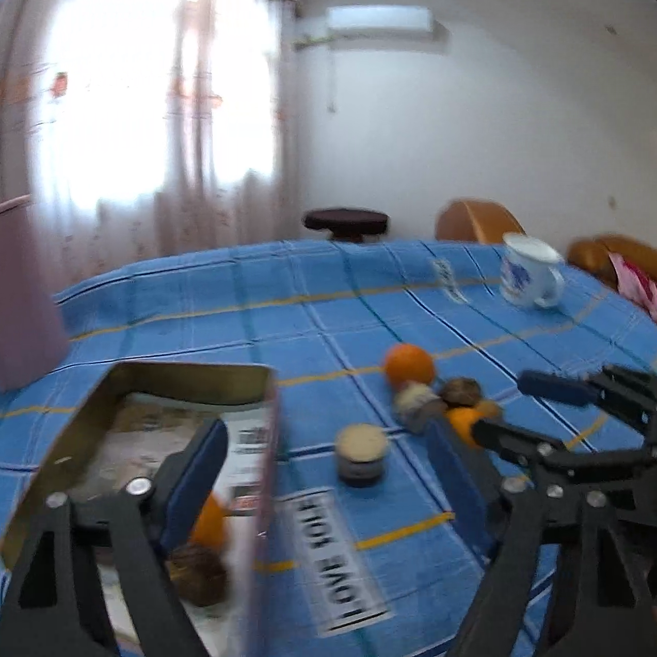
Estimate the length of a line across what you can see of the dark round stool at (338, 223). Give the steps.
True size: about 57.0 cm
Edge pixels: (303, 221), (387, 227)
Apparent size = sqrt((387 - 303)^2 + (227 - 221)^2) = 84 px
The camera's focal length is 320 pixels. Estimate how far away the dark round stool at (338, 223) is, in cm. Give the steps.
Distance from the camera = focal length * true size / apparent size = 320 * 57.0 / 84 = 217.1 cm
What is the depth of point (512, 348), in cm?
32.5
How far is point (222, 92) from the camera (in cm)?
126.1
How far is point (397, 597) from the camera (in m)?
0.121
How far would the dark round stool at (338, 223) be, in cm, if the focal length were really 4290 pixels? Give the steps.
Distance from the camera = focal length * true size / apparent size = 4290 * 57.0 / 84 = 2911.1 cm
